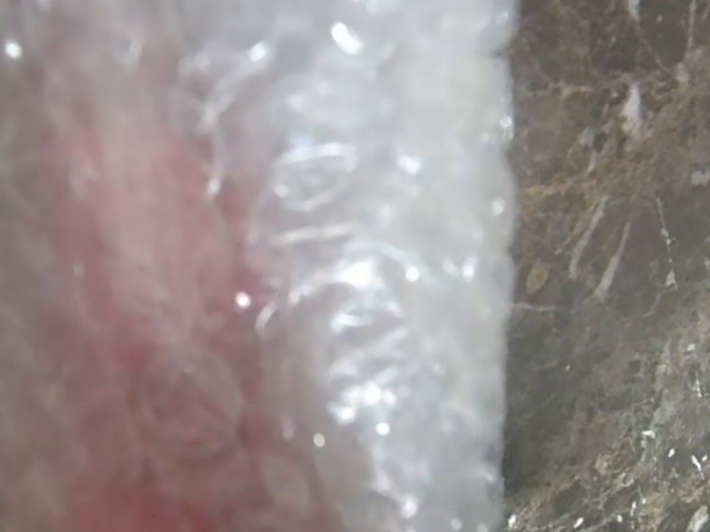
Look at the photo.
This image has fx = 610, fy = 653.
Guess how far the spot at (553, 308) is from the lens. 185 millimeters
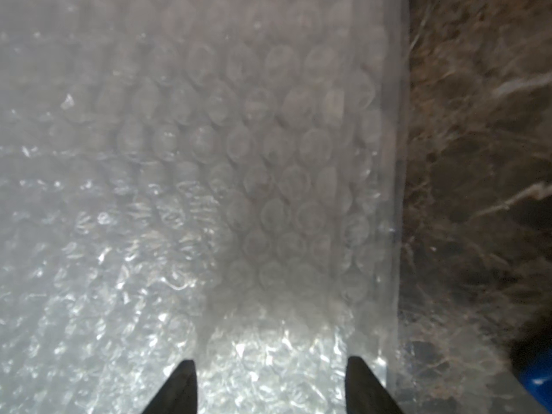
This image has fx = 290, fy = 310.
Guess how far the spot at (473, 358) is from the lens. 110 millimeters
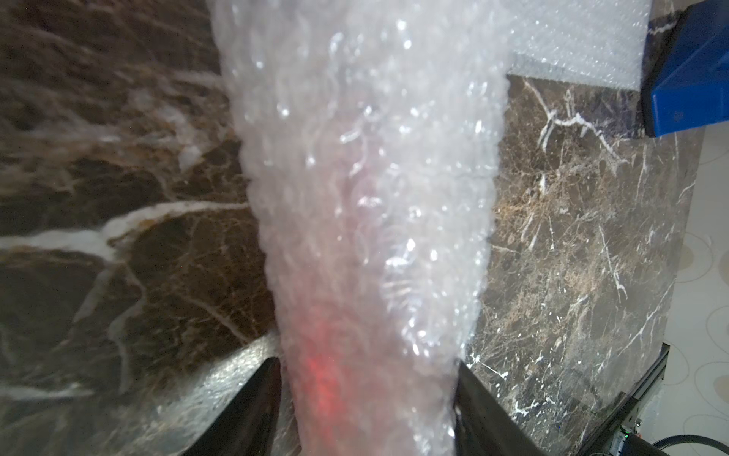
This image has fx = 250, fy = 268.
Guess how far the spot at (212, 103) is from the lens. 90 millimeters
